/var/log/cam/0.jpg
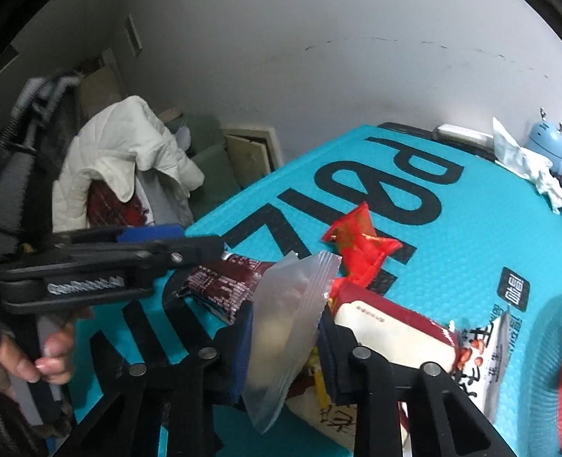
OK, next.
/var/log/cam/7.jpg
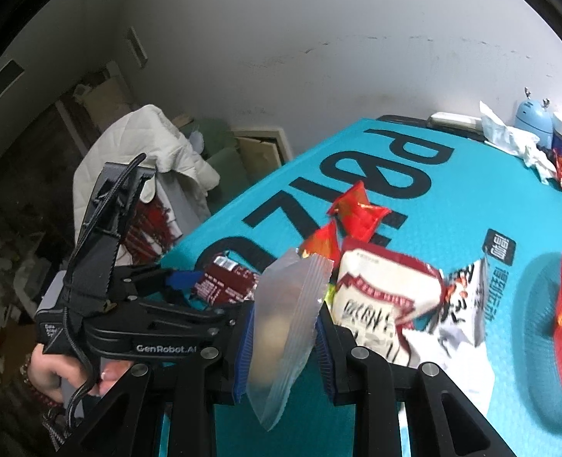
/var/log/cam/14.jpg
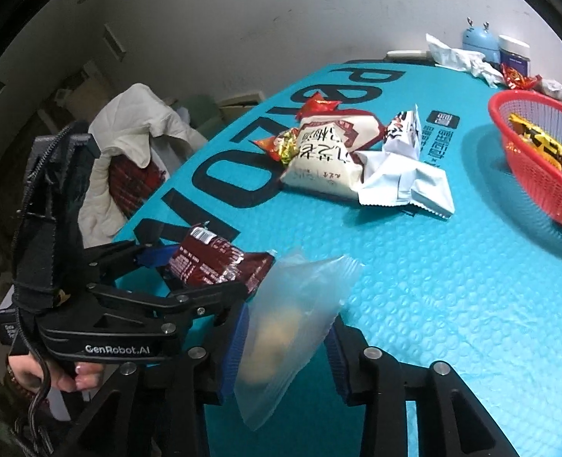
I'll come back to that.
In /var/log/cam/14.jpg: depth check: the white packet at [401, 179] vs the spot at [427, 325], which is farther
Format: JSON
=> {"answer": "white packet at [401, 179]"}
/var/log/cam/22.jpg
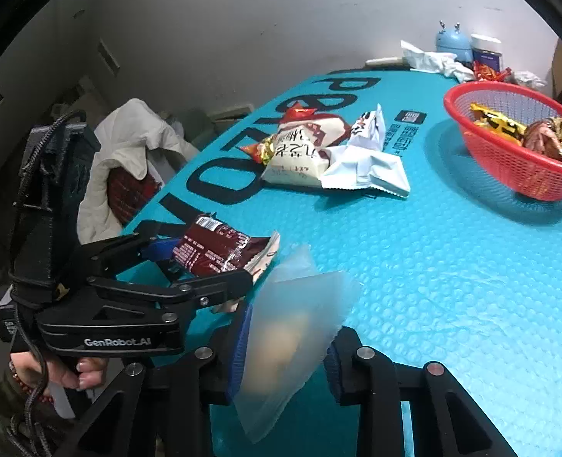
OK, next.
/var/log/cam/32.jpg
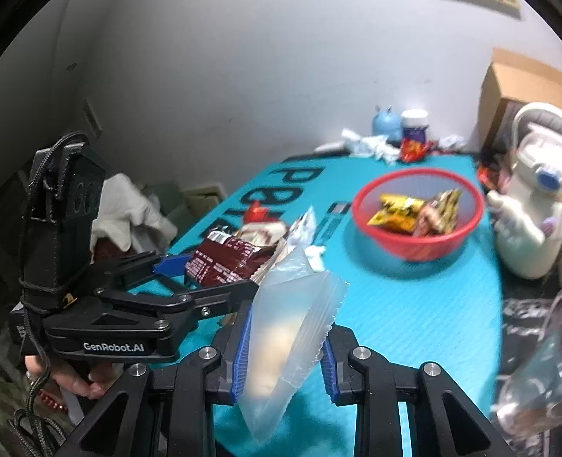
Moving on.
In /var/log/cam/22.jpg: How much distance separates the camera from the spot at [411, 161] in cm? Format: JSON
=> {"answer_cm": 20.1}
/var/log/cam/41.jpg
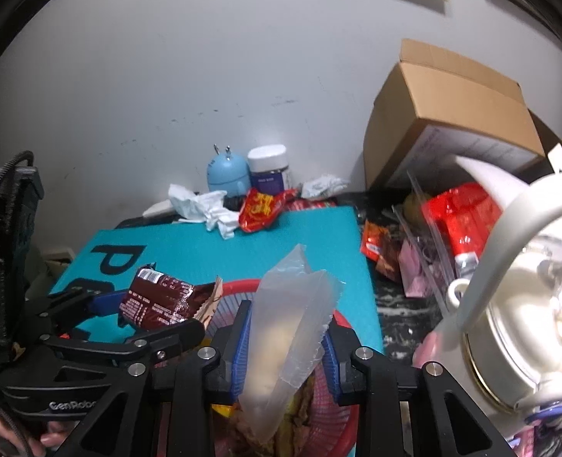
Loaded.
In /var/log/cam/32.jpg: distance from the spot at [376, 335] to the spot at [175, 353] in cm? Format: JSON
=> {"answer_cm": 19.5}
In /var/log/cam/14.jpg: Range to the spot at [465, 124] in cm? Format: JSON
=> {"answer_cm": 19.3}
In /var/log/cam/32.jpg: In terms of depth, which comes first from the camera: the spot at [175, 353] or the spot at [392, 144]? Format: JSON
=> {"answer": "spot at [175, 353]"}
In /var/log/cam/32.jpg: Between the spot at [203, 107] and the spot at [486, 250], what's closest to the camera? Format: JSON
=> {"answer": "spot at [486, 250]"}
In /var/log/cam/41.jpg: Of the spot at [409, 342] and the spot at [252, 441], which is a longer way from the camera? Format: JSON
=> {"answer": "spot at [409, 342]"}
